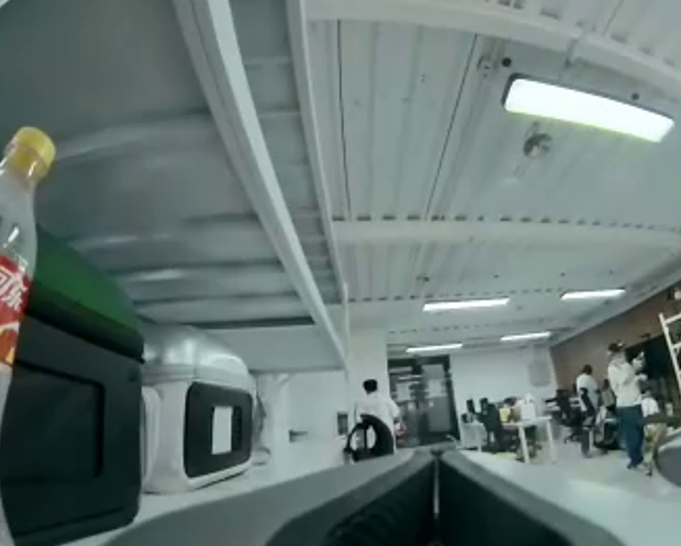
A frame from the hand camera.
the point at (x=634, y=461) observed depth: 2.15 m.
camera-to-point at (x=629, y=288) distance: 3.72 m.
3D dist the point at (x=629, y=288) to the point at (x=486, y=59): 4.75 m.
